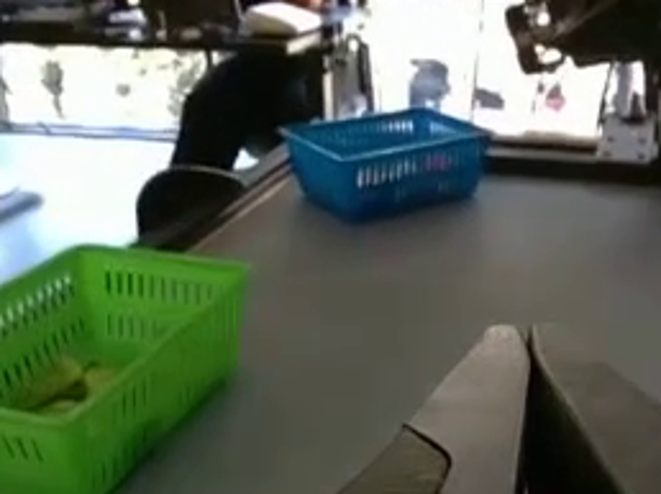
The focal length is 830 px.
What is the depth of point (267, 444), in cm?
39.1
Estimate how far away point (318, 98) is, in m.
2.42
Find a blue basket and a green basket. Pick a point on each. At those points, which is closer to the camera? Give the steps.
Blue basket: pixel (383, 165), depth ≈ 65.3 cm
Green basket: pixel (131, 310), depth ≈ 46.4 cm
Comparison: 46.4 < 65.3
Closer: green basket
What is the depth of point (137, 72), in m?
3.71
